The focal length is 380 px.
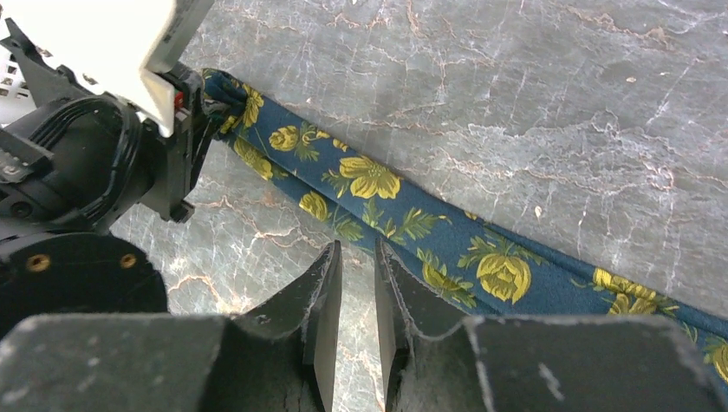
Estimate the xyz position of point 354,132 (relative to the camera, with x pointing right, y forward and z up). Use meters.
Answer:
(-0.007, 0.247, 0.049)

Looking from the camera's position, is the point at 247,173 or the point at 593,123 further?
the point at 247,173

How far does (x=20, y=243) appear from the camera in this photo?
8.5 cm

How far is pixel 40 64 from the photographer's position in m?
0.155

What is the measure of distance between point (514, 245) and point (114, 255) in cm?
17.1

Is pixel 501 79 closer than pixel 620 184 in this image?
No

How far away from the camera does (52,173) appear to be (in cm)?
14.8

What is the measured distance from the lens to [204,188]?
1.019 ft

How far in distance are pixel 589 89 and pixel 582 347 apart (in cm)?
19.2

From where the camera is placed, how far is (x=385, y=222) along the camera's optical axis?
22.0 centimetres

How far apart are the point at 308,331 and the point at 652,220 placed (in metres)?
0.173

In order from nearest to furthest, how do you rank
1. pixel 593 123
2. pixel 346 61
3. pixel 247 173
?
pixel 593 123 → pixel 346 61 → pixel 247 173

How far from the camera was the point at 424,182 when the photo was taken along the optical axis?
22.0 cm

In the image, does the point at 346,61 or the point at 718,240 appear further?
the point at 346,61

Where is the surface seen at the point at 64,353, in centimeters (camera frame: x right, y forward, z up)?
(-2.6, 3.2, -1.3)

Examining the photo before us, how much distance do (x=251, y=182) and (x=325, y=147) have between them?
0.247 ft

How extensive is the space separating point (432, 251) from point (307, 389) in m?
0.154

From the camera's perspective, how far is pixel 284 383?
5.3cm

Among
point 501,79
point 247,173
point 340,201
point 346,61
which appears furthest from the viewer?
point 247,173

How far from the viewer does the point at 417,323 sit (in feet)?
0.239

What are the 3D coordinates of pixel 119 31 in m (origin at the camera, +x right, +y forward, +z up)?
(-0.078, 0.118, 0.055)

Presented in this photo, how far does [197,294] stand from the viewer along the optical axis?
302 millimetres

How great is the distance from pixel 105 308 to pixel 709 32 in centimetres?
25.4
